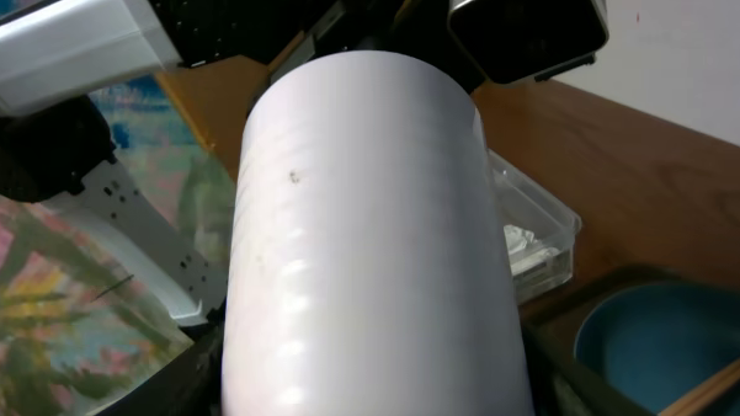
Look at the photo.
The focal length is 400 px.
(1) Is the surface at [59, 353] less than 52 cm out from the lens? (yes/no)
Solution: No.
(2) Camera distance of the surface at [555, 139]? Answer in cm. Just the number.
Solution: 76.3
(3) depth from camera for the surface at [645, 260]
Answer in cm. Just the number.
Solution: 50.2
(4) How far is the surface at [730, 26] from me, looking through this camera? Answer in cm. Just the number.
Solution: 53.7
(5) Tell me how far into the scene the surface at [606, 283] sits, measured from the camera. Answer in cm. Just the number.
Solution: 49.1
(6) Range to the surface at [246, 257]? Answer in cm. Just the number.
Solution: 8.0
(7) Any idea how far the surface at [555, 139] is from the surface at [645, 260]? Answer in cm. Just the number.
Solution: 32.6
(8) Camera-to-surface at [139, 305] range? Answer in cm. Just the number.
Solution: 111.9
